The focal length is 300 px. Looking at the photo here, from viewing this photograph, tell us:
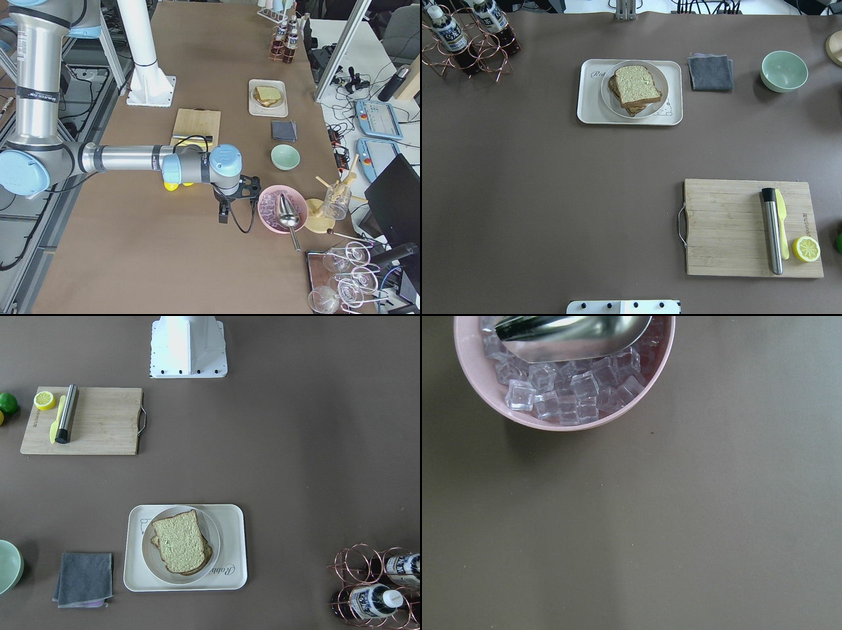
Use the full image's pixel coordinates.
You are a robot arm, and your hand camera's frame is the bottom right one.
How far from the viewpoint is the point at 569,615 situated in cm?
34.7

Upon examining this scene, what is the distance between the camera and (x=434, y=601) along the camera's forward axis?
356 mm

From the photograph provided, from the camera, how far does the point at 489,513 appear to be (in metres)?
0.36

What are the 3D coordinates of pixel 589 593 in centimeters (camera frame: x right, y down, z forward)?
(-4.9, 13.9, 34.7)

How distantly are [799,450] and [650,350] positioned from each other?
0.20 meters

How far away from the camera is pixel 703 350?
1.163ft

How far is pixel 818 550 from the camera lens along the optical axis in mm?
337

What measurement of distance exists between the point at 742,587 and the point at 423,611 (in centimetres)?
37.1

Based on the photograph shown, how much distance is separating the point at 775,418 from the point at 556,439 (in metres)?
0.26

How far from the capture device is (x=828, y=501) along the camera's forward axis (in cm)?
33.9

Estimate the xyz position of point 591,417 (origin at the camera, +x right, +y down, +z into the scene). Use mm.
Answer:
(-42, -56, 308)

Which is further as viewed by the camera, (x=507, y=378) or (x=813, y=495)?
(x=813, y=495)

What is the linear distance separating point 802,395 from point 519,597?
40.0 cm

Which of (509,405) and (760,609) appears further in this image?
(760,609)

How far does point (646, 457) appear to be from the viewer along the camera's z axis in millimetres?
352

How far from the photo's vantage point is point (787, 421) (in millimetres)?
346

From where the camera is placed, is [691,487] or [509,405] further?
[691,487]
